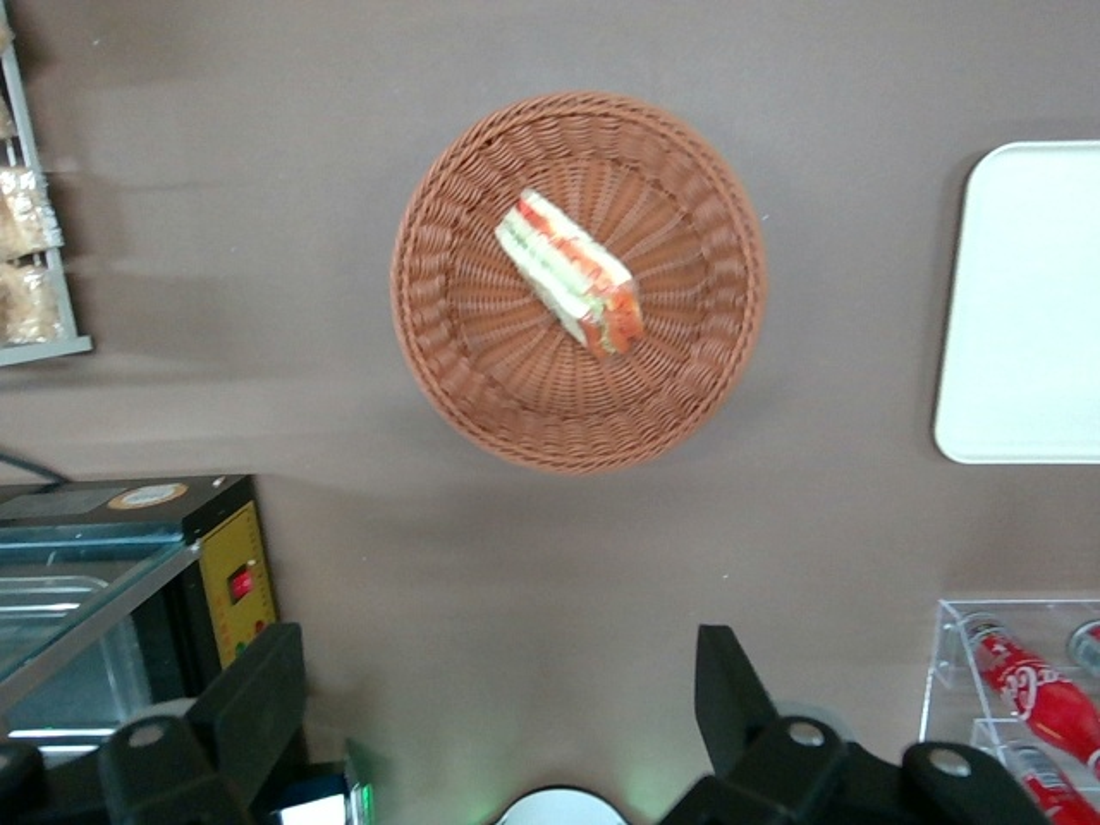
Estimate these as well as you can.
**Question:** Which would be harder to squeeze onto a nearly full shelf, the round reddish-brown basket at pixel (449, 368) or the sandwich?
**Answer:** the round reddish-brown basket

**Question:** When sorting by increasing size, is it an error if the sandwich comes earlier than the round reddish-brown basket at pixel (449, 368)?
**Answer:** no

